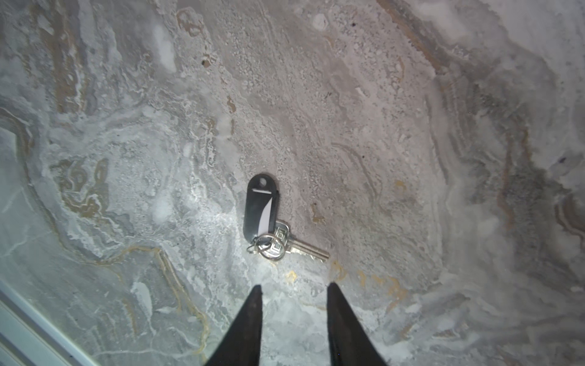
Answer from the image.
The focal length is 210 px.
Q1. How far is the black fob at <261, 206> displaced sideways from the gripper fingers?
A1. Left: 2.3 cm.

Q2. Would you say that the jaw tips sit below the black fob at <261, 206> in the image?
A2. Yes.

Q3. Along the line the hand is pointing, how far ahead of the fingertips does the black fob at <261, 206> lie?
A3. Roughly 6.6 cm.

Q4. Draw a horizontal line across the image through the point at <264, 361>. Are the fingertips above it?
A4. Yes.

